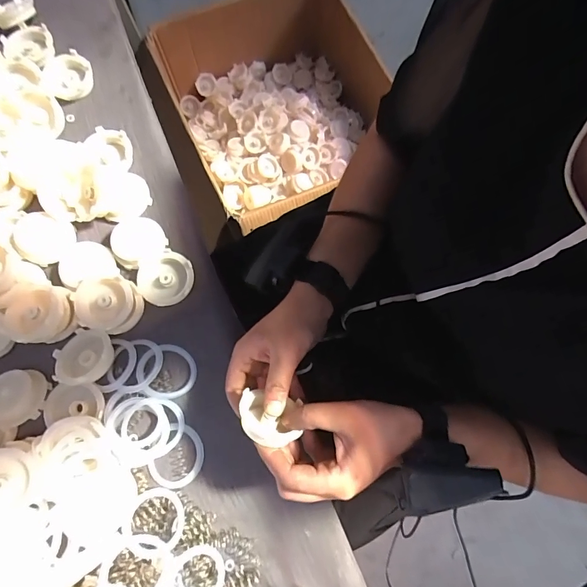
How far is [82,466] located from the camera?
1.076 ft

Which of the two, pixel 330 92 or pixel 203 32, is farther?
pixel 330 92

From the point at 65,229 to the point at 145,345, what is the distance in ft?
0.484

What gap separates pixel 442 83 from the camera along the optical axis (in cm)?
27.1

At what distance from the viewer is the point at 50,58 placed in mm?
418

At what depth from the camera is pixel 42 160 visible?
0.380 m

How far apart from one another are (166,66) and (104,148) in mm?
598

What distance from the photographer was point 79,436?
0.331 m

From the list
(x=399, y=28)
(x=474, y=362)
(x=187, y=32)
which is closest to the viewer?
(x=474, y=362)

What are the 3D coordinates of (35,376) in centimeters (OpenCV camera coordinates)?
(-24.3, 7.9, 35.1)

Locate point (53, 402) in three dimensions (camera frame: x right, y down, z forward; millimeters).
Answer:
(-223, 101, 348)

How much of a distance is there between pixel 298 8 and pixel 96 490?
1078 millimetres

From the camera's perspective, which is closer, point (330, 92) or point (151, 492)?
point (151, 492)

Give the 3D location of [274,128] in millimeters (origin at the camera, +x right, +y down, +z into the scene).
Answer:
(-44, -384, 869)

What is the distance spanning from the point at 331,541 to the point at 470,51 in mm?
408

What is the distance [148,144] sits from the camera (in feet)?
1.368

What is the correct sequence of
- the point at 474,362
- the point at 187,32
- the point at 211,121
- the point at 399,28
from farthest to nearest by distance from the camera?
1. the point at 399,28
2. the point at 211,121
3. the point at 187,32
4. the point at 474,362

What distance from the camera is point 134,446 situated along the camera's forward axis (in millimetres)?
334

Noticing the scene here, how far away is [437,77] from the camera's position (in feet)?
0.887

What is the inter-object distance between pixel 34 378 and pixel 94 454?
95 millimetres

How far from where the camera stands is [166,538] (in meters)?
0.327

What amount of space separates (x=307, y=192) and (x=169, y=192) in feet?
1.244
